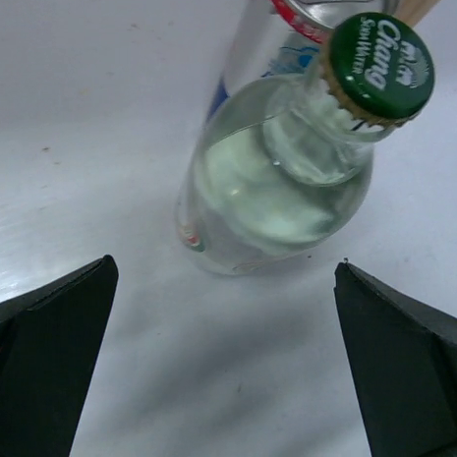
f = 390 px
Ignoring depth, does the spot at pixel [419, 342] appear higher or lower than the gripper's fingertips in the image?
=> The spot at pixel [419, 342] is lower in the image.
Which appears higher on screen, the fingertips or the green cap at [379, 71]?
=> In the picture, the green cap at [379, 71] appears higher than the fingertips.
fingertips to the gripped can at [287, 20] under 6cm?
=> no
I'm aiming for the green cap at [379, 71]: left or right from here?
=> Confirmed: right.
